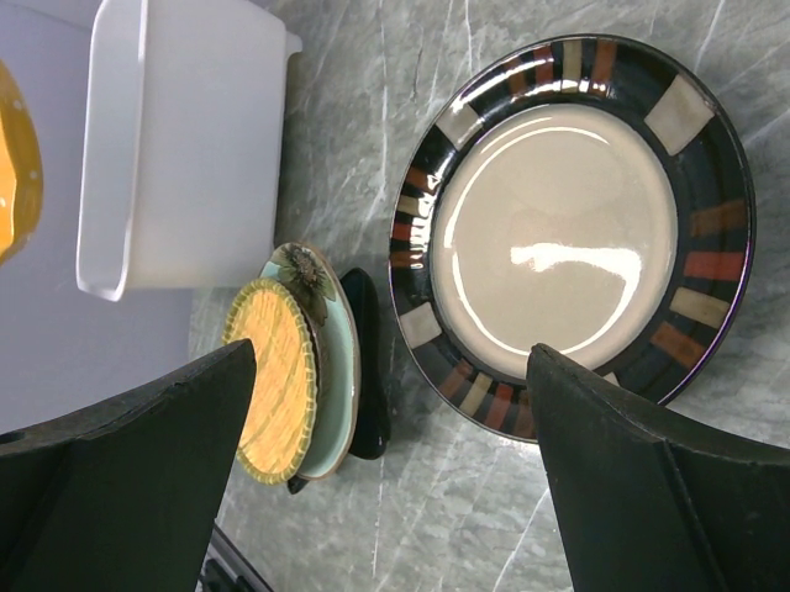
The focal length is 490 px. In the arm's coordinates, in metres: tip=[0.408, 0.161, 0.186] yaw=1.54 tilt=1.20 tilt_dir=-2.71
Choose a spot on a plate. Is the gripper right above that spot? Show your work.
Plate: at (574, 210)
Where the gripper would land: (616, 351)
Offset right in the picture ≈ -0.020 m
Offset up in the picture ≈ 0.078 m
Picture right, in the arm's axes = (cos(yaw), sin(yaw)) = (cos(1.54), sin(1.54)) = (0.031, 1.000)
Picture up, in the arm's axes = (-sin(yaw), cos(yaw)) = (-1.000, 0.031)
Move = offset right × picture right + offset up × picture up = -0.020 × (0.031, 1.000) + 0.078 × (-1.000, 0.031) = (-0.079, -0.018) m
New position = tip + move = (0.408, 0.161) + (-0.079, -0.018) = (0.329, 0.143) m
Distance to move = √((-0.079)² + (-0.018)²) = 0.081 m
Lined up (within 0.02 m)? 0.081 ≥ 0.02, so no
